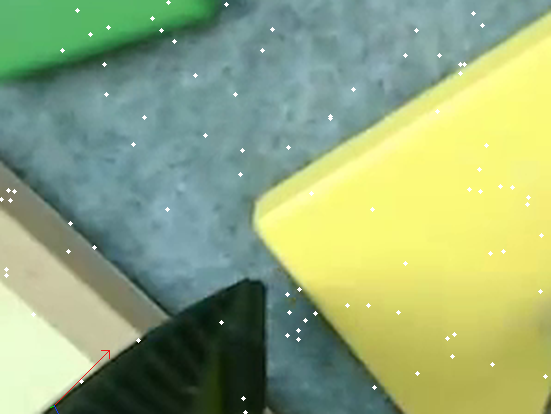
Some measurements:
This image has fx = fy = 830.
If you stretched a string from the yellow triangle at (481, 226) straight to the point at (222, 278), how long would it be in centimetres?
4

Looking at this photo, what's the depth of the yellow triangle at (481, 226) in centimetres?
11

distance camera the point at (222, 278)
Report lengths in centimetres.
13

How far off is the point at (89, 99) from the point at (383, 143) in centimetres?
4

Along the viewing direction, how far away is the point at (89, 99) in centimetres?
12

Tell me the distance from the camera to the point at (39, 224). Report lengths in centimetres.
12

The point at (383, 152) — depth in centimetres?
11

